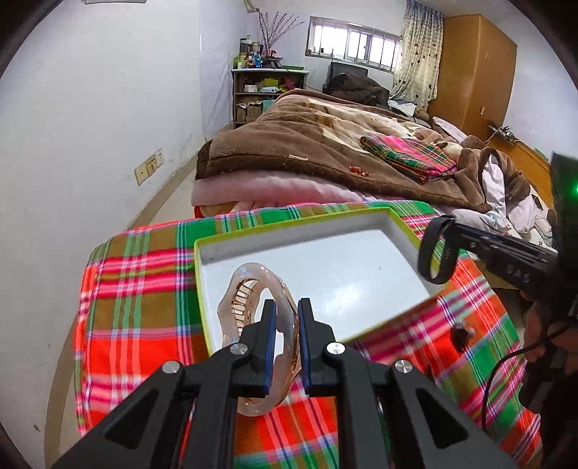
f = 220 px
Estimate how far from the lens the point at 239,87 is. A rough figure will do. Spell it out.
one hundred seventy-five centimetres
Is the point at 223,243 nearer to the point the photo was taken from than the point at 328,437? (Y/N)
N
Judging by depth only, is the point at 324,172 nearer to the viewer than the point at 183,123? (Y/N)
Y
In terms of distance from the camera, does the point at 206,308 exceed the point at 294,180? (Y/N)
N
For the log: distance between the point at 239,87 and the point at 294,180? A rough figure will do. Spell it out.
two hundred four centimetres
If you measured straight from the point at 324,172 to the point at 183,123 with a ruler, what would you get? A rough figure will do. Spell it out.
one hundred twenty centimetres
